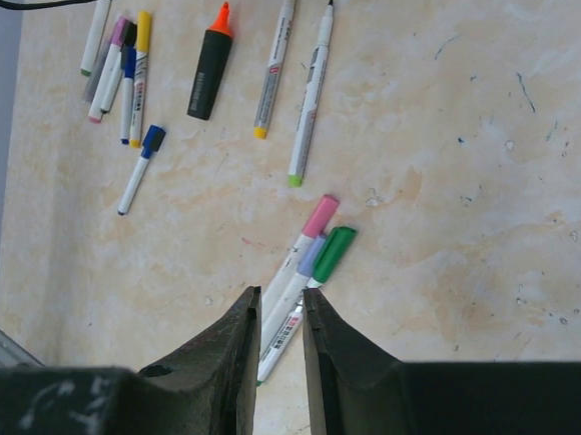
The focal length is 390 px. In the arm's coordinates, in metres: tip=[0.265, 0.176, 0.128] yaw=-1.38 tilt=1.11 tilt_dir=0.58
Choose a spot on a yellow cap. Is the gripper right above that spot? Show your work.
Yellow cap: pixel (143, 16)
Going straight down, the gripper lands at: (398, 288)
Gap right in the image: about -0.259 m
Gap up in the image: about 0.275 m
Image right, in the arm's axes = (cos(yaw), sin(yaw)) = (cos(-1.38), sin(-1.38)) = (0.190, -0.982)
Image up, in the arm's axes = (-sin(yaw), cos(yaw)) = (0.982, 0.190)
Move = gap right * image right + gap up * image up = -0.259 * (0.190, -0.982) + 0.275 * (0.982, 0.190) = (0.221, 0.307) m
New position = tip + move = (0.265, 0.176) + (0.221, 0.307) = (0.486, 0.483) m
Distance to move = sqrt(0.221^2 + 0.307^2) = 0.378 m
Lined up (within 0.02 m)? 0.378 >= 0.02, so no
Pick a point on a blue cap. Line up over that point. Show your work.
Blue cap: pixel (306, 266)
Going straight down, the gripper lands at: (398, 288)
Gap right in the image: about -0.061 m
Gap up in the image: about 0.014 m
Image right, in the arm's axes = (cos(yaw), sin(yaw)) = (cos(-1.38), sin(-1.38)) = (0.190, -0.982)
Image up, in the arm's axes = (-sin(yaw), cos(yaw)) = (0.982, 0.190)
Move = gap right * image right + gap up * image up = -0.061 * (0.190, -0.982) + 0.014 * (0.982, 0.190) = (0.002, 0.063) m
New position = tip + move = (0.265, 0.176) + (0.002, 0.063) = (0.267, 0.239) m
Distance to move = sqrt(0.002^2 + 0.063^2) = 0.063 m
Already lined up (within 0.02 m)? 0.063 >= 0.02, so no
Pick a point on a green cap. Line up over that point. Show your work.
Green cap: pixel (337, 245)
Going straight down, the gripper lands at: (398, 288)
Gap right in the image: about -0.036 m
Gap up in the image: about 0.027 m
Image right, in the arm's axes = (cos(yaw), sin(yaw)) = (cos(-1.38), sin(-1.38)) = (0.190, -0.982)
Image up, in the arm's axes = (-sin(yaw), cos(yaw)) = (0.982, 0.190)
Move = gap right * image right + gap up * image up = -0.036 * (0.190, -0.982) + 0.027 * (0.982, 0.190) = (0.020, 0.040) m
New position = tip + move = (0.265, 0.176) + (0.020, 0.040) = (0.285, 0.216) m
Distance to move = sqrt(0.020^2 + 0.040^2) = 0.045 m
Already lined up (within 0.02 m)? 0.045 >= 0.02, so no
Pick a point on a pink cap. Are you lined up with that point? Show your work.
Pink cap: pixel (328, 205)
Going straight down, the gripper lands at: (398, 288)
Gap right in the image: about -0.044 m
Gap up in the image: about 0.055 m
Image right, in the arm's axes = (cos(yaw), sin(yaw)) = (cos(-1.38), sin(-1.38)) = (0.190, -0.982)
Image up, in the arm's axes = (-sin(yaw), cos(yaw)) = (0.982, 0.190)
Move = gap right * image right + gap up * image up = -0.044 * (0.190, -0.982) + 0.055 * (0.982, 0.190) = (0.046, 0.054) m
New position = tip + move = (0.265, 0.176) + (0.046, 0.054) = (0.311, 0.230) m
Distance to move = sqrt(0.046^2 + 0.054^2) = 0.071 m
Lined up (within 0.02 m)? 0.071 >= 0.02, so no
